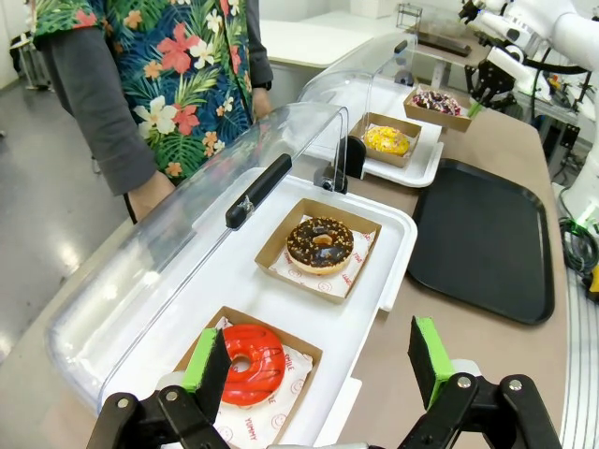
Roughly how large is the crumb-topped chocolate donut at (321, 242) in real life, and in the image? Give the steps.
Actual size ≈ 9.1 cm
Edge pixels: (286, 245), (353, 245)
Size in pixels = 353 − 286 = 67 px
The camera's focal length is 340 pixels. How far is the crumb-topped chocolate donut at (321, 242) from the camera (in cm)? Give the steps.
Depth = focal length × actual size / size in pixels = 340 × 9.1 / 67 = 46.2 cm
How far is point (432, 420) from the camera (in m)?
0.07
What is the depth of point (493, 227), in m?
0.53
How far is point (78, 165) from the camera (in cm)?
207.3
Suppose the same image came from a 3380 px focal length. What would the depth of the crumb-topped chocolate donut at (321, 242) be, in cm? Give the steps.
Depth = focal length × actual size / size in pixels = 3380 × 9.1 / 67 = 459.1 cm
